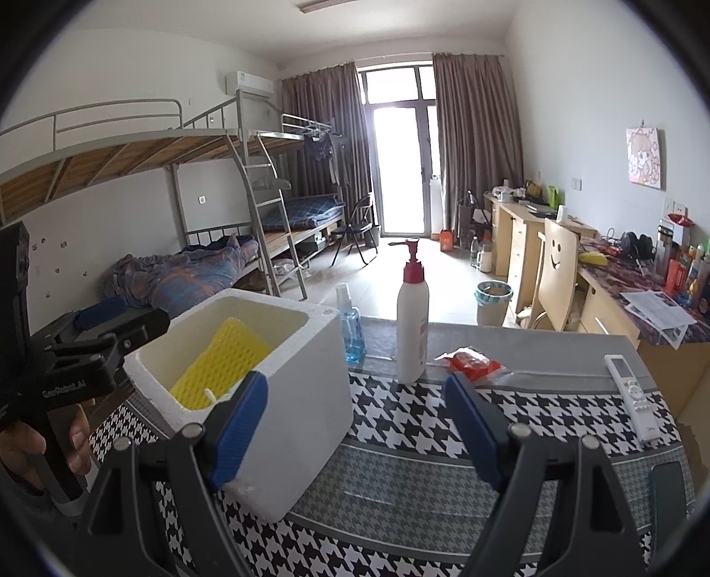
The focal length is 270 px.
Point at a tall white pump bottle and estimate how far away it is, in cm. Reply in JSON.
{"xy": [413, 324], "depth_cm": 32.7}
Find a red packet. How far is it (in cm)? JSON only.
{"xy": [473, 361], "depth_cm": 35.8}
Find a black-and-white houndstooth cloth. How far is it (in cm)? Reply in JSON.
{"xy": [399, 413], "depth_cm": 32.7}
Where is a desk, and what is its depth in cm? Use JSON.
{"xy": [554, 346], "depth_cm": 38.5}
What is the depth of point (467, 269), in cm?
268.5
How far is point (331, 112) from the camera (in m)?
3.169
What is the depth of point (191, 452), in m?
0.061
